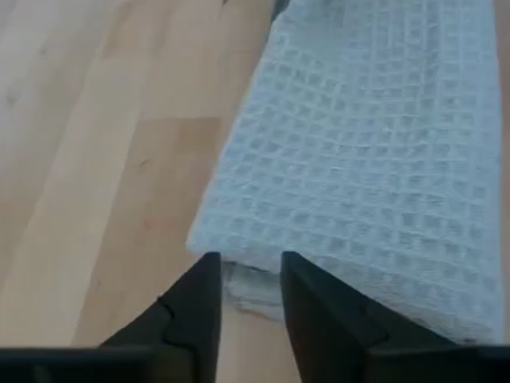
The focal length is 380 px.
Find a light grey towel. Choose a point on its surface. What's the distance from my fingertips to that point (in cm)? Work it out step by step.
Where the fingertips would meet: at (253, 272), depth ≈ 11.0 cm
Light grey towel: at (356, 182), depth ≈ 14.5 cm
Forward = object depth - fingertip depth = 14.5 - 11.0 = 3.5 cm
Right of the fingertips ≈ 4.3 cm
Down from the fingertips ≈ -2.8 cm
Straight-line distance = sqrt(forward^2 + right^2 + down^2) = sqrt(3.5^2 + 4.3^2 + (-2.8)^2) = 6.2 cm
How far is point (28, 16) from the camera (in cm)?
29.0
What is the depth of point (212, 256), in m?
0.103
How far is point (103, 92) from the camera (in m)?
0.231
